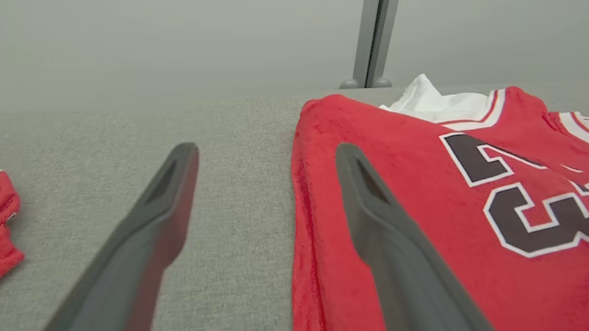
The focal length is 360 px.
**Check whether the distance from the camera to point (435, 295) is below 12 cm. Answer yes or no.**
Yes.

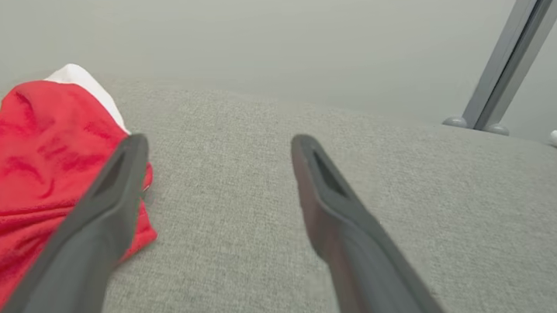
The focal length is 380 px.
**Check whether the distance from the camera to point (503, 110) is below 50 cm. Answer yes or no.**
No.

